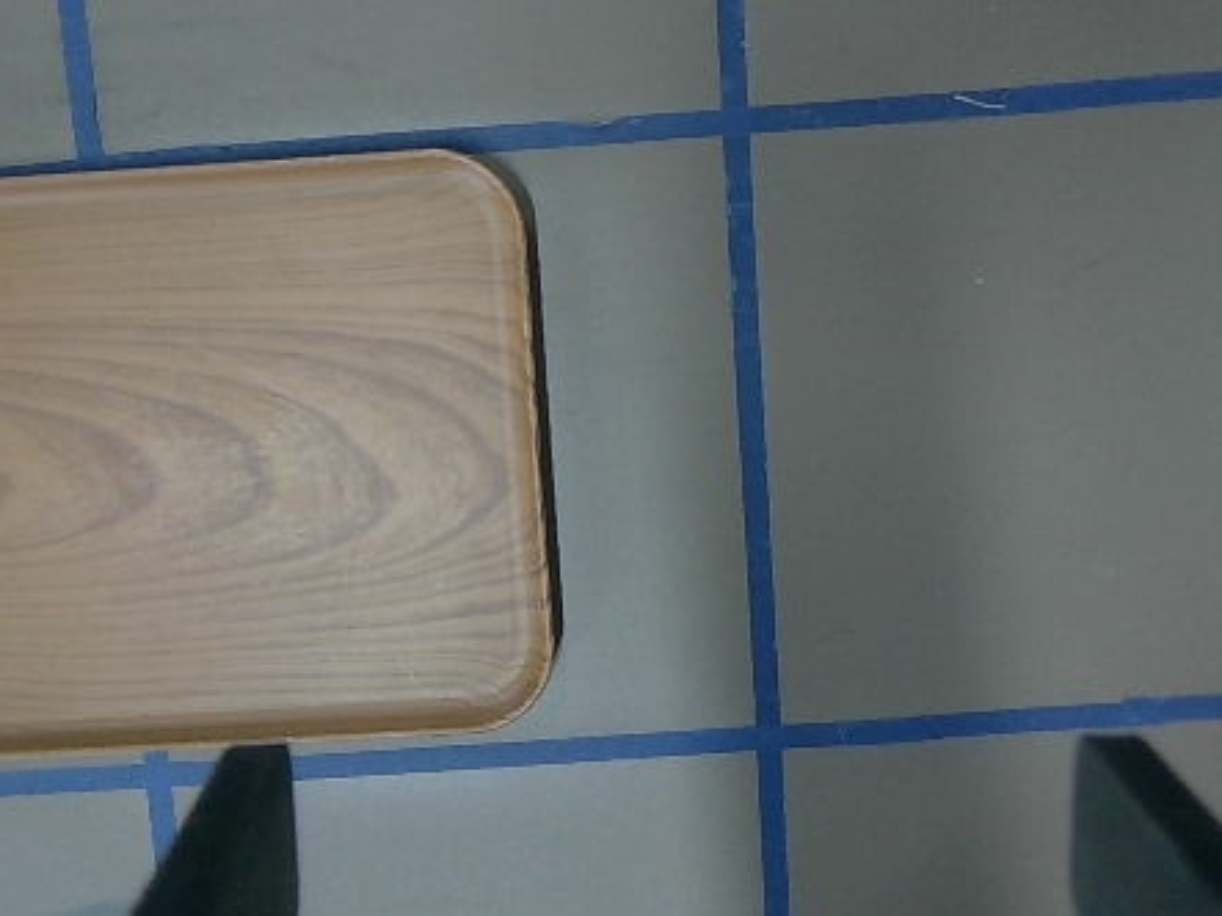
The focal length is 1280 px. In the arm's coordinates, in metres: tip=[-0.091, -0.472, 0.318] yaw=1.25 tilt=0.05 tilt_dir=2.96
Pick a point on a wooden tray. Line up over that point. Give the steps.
Wooden tray: pixel (117, 459)
Spot straight below the gripper: (622, 408)
Offset right in the picture ≈ -0.196 m
Offset up in the picture ≈ -0.016 m
Picture right, in the arm's axes = (cos(yaw), sin(yaw)) = (cos(1.25), sin(1.25)) = (0.315, 0.949)
Picture up, in the arm's axes = (-sin(yaw), cos(yaw)) = (-0.949, 0.315)
Move = offset right × picture right + offset up × picture up = -0.196 × (0.315, 0.949) + (-0.016) × (-0.949, 0.315) = (-0.047, -0.191) m
New position = tip + move = (-0.091, -0.472) + (-0.047, -0.191) = (-0.138, -0.663) m
Length of the move = √((-0.047)² + (-0.191)²) = 0.197 m
Lined up before the move (within 0.02 m)? 0.197 ≥ 0.02, so no
